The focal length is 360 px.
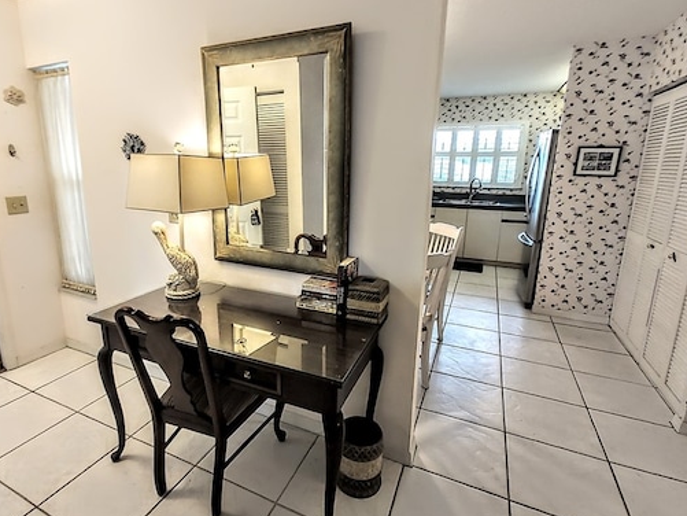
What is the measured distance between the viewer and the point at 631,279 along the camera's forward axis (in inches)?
122

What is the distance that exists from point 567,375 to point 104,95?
11.6 ft

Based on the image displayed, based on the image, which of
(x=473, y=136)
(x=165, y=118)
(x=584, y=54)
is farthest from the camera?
(x=473, y=136)

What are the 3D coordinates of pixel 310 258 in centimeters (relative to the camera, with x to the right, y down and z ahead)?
(-17, 0, 175)

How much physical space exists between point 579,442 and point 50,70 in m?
3.89

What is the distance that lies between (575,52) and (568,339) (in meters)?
2.41

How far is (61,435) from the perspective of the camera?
1864 millimetres

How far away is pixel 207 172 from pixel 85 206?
137cm

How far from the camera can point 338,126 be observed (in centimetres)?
152

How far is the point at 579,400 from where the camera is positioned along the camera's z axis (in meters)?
2.43

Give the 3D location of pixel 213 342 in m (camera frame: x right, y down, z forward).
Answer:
(-0.51, 0.32, 1.38)

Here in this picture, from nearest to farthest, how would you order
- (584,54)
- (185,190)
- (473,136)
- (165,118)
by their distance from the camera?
(185,190) → (165,118) → (584,54) → (473,136)

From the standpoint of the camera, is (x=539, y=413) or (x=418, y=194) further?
(x=539, y=413)

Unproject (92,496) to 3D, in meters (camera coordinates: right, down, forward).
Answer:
(-1.11, 1.04, 1.56)

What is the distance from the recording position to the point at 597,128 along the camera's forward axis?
3.19 meters

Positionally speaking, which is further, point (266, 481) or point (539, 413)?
point (539, 413)

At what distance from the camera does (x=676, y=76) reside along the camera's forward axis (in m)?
2.61

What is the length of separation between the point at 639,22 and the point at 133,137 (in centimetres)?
354

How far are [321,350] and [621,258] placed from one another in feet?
10.4

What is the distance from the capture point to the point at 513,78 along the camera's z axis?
433 cm

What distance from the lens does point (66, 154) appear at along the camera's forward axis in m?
2.35

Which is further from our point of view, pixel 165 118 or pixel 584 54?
pixel 584 54

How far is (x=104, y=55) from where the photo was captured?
76.6 inches
